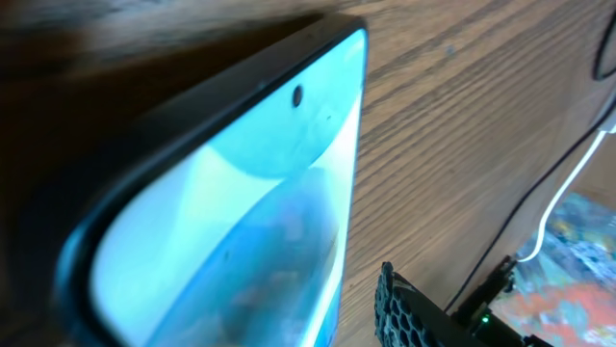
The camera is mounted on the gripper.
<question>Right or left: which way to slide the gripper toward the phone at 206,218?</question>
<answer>Left.</answer>
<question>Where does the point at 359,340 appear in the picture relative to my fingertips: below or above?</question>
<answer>Below.</answer>
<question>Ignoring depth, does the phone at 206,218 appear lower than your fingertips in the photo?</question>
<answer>No.</answer>
